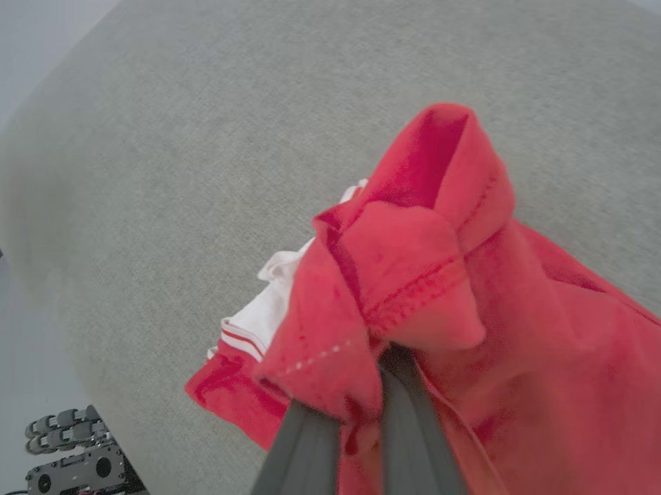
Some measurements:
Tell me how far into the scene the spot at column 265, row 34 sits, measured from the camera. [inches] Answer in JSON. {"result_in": 11.3}
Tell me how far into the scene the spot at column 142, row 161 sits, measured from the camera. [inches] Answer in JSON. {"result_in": 10.8}
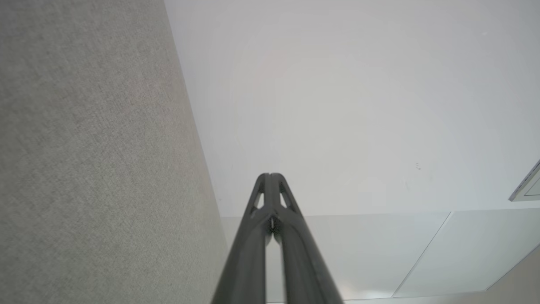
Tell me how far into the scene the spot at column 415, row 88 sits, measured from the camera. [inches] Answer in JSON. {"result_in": 19.9}
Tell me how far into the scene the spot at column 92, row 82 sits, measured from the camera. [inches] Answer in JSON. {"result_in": 6.8}
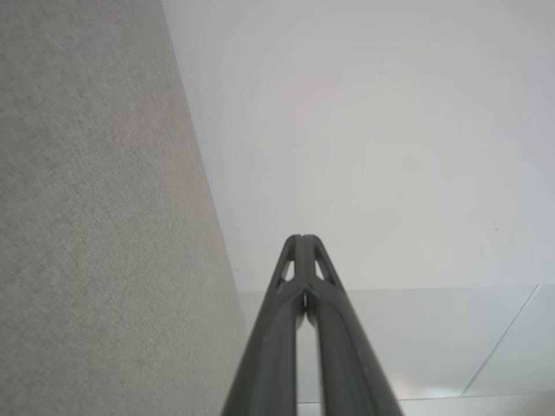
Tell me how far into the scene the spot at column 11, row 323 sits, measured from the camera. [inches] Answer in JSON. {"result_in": 5.8}
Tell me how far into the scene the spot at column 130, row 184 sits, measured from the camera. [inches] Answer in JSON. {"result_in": 9.5}
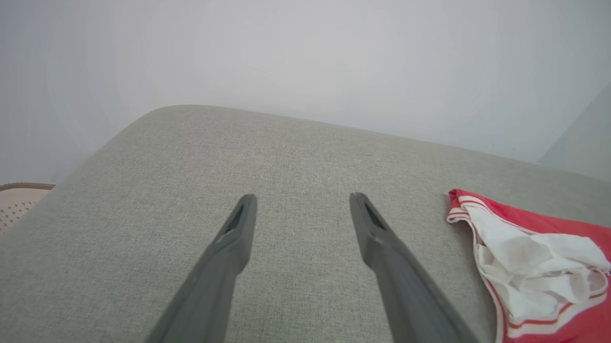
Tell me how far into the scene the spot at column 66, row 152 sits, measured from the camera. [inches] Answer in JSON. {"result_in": 26.0}
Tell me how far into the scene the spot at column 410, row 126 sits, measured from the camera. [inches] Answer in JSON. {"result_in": 24.6}
